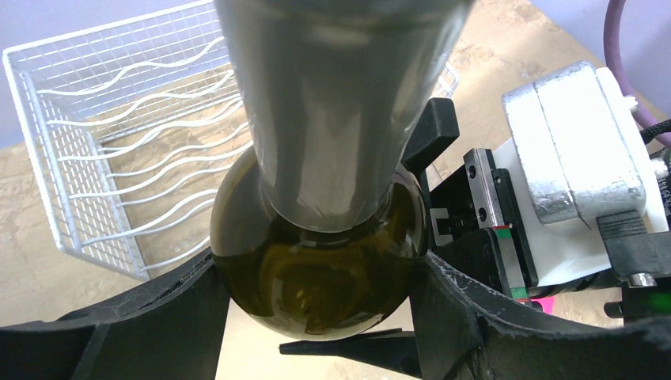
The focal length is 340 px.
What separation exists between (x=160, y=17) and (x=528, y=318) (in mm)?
393

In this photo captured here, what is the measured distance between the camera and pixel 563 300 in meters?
0.409

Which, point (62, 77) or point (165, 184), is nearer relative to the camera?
point (62, 77)

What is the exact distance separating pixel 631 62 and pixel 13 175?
3.115 feet

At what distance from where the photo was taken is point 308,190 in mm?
77

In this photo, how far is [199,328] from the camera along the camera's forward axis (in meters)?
0.103

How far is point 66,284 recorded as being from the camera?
0.357 meters

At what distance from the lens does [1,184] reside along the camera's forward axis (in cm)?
39.3

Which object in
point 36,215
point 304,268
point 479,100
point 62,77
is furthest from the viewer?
point 479,100

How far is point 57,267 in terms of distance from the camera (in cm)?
36.3

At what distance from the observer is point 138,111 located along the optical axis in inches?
17.32

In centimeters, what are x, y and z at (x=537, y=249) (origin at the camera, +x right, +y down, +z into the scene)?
(8.3, 2.4, 14.3)

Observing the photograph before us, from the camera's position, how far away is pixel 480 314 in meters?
0.073

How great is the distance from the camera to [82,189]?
0.317m

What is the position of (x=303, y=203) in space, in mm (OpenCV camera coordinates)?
(-9, 2, 82)

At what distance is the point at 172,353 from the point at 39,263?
1.297 ft

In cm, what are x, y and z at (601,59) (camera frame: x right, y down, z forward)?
(48.2, -24.6, 62.0)

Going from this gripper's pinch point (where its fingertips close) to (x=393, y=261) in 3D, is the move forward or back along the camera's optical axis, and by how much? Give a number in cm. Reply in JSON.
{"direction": "back", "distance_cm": 4.1}

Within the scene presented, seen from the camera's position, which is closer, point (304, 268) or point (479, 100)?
point (304, 268)

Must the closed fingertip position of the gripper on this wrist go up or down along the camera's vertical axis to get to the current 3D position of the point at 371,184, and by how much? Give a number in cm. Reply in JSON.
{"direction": "up", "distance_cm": 2.7}

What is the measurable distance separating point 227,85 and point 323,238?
42.1cm

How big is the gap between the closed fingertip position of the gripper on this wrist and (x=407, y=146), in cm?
6.6

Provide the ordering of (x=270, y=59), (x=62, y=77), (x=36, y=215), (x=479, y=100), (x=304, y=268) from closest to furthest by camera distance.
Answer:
(x=270, y=59), (x=304, y=268), (x=62, y=77), (x=36, y=215), (x=479, y=100)

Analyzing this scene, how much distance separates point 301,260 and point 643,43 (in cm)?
75.9

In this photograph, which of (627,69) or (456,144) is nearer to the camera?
(456,144)

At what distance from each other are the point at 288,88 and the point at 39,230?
1.523ft

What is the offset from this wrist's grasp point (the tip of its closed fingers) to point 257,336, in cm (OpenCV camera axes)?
(-8.0, 12.5, 20.9)
